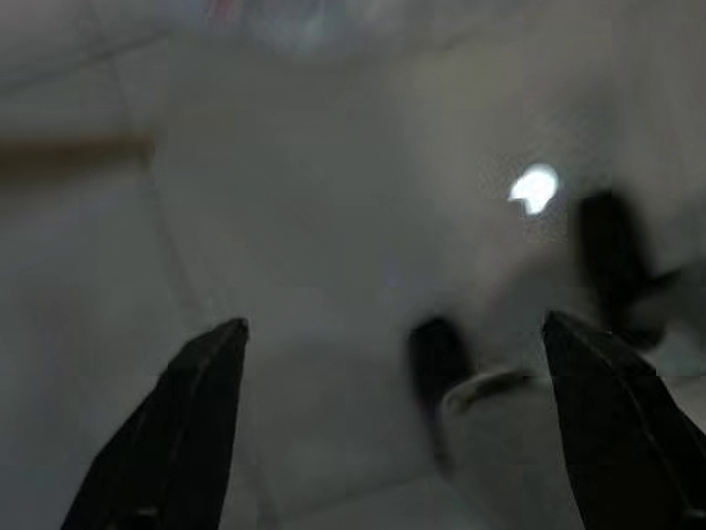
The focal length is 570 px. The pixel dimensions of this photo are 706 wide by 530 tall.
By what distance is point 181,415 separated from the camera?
3.11 inches

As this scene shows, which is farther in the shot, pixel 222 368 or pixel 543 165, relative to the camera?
pixel 543 165

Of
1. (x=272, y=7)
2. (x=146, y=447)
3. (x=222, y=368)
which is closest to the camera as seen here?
(x=146, y=447)

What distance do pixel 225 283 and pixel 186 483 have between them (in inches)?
23.67

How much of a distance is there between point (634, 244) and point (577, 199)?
0.086 m

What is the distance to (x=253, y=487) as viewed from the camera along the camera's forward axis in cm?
68.2

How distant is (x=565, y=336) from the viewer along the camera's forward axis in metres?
0.104

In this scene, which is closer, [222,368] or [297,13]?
[222,368]

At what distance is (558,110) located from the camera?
0.626m

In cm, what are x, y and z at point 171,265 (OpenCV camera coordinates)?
(-21.6, 0.1, 66.6)

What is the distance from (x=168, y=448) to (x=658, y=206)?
2.259 ft

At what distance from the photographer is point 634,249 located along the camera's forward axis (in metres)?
0.644

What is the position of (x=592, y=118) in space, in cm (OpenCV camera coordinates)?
(26.8, -16.4, 62.9)

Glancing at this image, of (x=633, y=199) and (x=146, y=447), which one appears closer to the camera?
(x=146, y=447)

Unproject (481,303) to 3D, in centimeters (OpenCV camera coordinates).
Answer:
(14.7, 4.4, 64.5)

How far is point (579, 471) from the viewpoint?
9.2cm

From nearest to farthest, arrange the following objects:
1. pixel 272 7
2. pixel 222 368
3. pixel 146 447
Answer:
pixel 146 447, pixel 222 368, pixel 272 7

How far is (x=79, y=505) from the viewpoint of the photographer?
6.7 centimetres

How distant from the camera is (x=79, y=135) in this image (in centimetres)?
65.9

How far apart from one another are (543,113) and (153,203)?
45.6 cm

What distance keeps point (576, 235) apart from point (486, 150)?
0.142 metres

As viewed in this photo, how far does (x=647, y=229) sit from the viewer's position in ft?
2.115

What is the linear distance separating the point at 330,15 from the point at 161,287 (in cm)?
36.3
